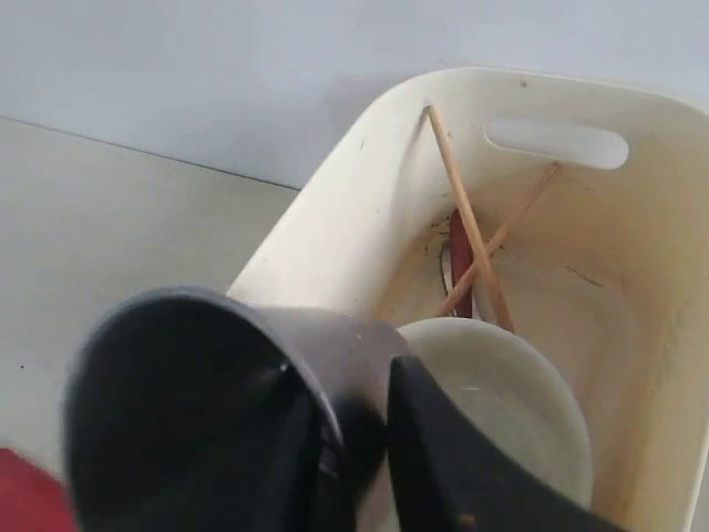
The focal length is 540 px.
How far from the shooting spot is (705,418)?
169mm

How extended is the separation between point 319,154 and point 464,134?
5.16 inches

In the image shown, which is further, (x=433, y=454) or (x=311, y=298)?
(x=311, y=298)

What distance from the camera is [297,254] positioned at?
26.3 cm

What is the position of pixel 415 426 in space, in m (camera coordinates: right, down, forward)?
(0.011, 0.030, 0.091)

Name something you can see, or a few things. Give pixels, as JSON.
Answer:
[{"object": "steel cup", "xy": [188, 387]}]

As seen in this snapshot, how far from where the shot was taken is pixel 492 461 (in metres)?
0.077

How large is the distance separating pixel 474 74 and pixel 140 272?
0.302 meters

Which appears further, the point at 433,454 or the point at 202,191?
the point at 202,191

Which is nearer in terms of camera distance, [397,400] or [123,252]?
[397,400]

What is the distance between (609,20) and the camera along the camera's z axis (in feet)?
0.813

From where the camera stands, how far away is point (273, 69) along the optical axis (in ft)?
1.219

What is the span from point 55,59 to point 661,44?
18.64 inches

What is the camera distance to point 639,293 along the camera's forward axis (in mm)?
333

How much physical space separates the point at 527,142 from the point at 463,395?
15.2 cm

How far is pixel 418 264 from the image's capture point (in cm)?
38.6

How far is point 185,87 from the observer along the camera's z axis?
17.03 inches

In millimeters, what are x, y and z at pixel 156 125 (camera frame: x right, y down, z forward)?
(-177, -108, 496)
